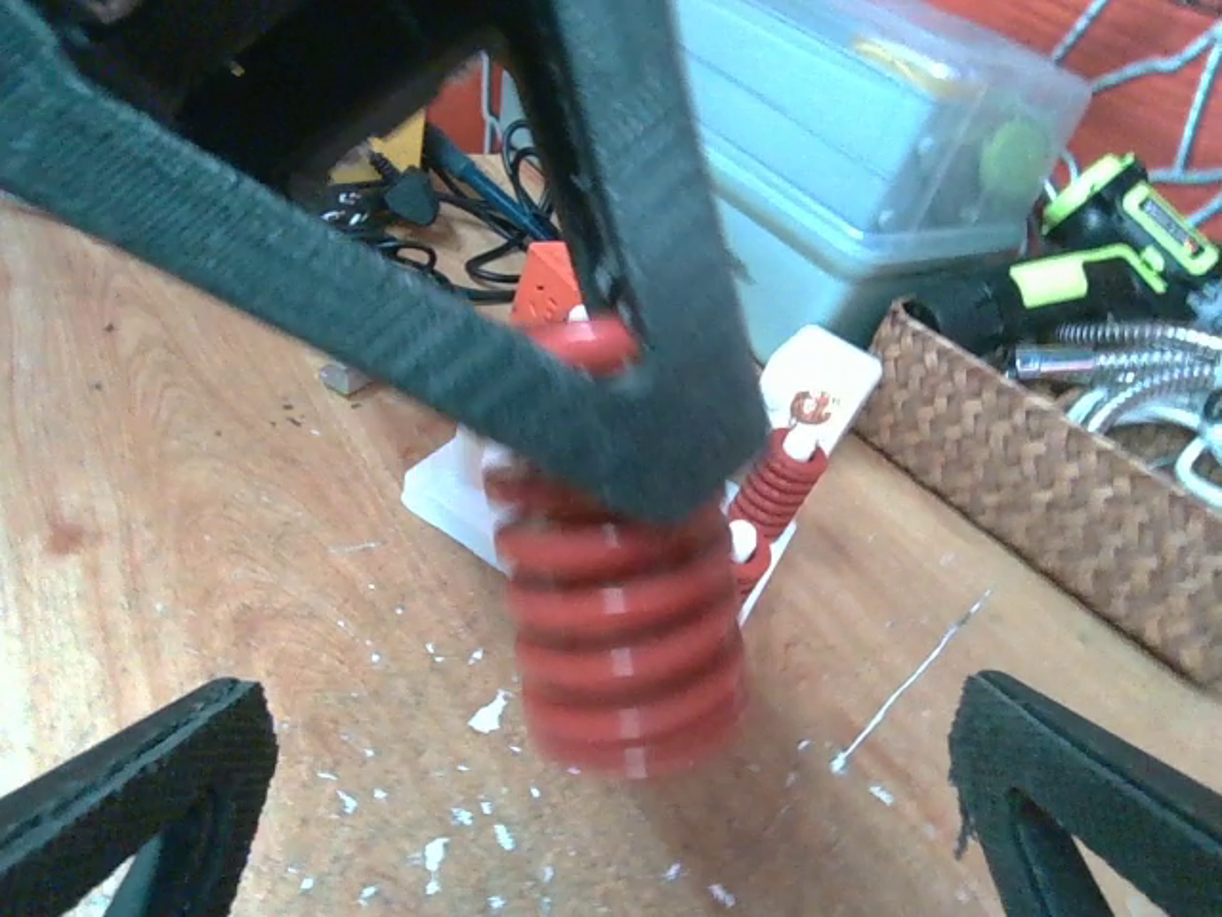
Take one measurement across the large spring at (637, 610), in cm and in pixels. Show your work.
True size ≈ 2.5 cm
Edges: (518, 631), (736, 593)
Apparent size = √((736 - 518)² + (631 - 593)²) = 221 px
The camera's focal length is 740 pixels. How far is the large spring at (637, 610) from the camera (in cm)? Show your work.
Depth = focal length · true size / apparent size = 740 · 2.5 / 221 = 8.4 cm
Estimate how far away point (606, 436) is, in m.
0.066
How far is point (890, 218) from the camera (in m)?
0.428
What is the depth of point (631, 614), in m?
0.077
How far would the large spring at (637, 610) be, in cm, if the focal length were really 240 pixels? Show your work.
Depth = focal length · true size / apparent size = 240 · 2.5 / 221 = 2.7 cm
